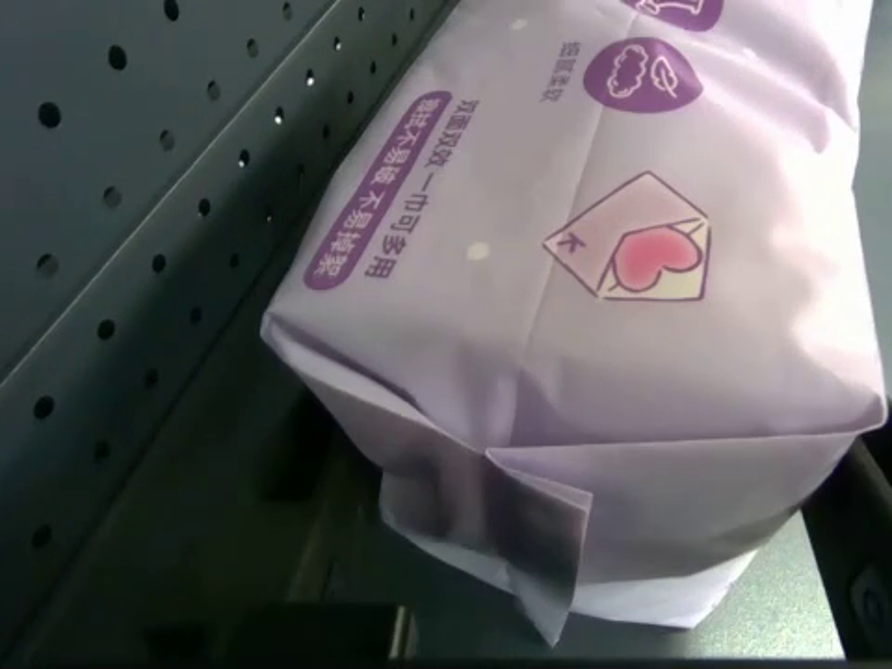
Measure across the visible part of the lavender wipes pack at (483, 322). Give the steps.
Physical size ≈ 8.1 cm
Edge pixels: (262, 330), (870, 308)
Size in pixels = √((870 - 262)² + (330 - 308)²) = 608 px
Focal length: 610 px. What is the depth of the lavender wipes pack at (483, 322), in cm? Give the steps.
Distance from the camera = focal length × physical size / size in pixels = 610 × 8.1 / 608 = 8.1 cm
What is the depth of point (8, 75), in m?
0.130
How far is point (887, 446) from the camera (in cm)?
8.8
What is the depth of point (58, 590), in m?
0.157
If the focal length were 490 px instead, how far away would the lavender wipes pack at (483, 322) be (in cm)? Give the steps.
Distance from the camera = focal length × physical size / size in pixels = 490 × 8.1 / 608 = 6.5 cm
